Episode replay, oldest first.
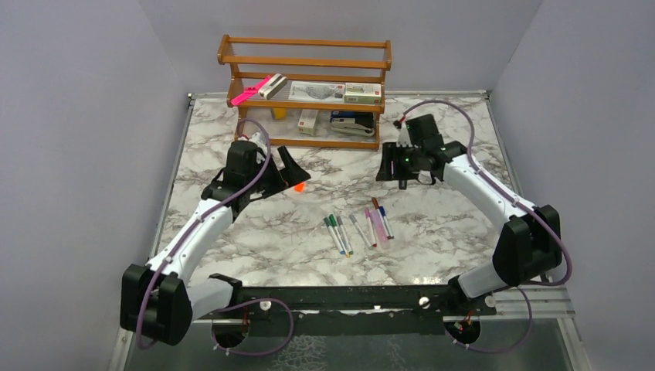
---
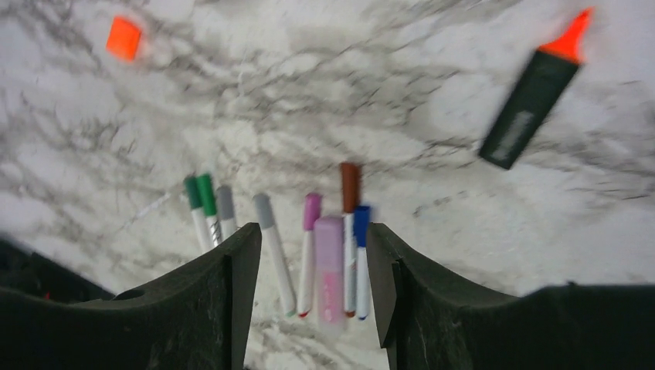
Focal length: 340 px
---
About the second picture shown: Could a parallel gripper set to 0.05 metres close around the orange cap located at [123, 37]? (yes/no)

yes

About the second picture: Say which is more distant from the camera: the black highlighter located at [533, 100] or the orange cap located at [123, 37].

the orange cap

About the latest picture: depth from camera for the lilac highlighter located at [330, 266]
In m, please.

around 0.282 metres

